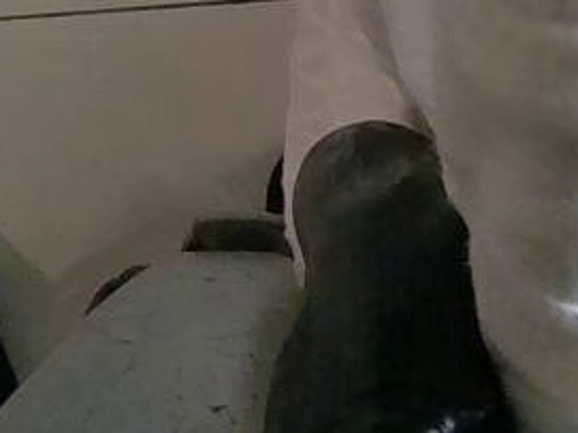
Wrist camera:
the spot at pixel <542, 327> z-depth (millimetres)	58
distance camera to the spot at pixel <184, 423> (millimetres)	133
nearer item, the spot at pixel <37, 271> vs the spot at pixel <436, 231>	spot at pixel <436, 231>
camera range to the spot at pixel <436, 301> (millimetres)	64
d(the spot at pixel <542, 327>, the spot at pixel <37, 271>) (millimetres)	620
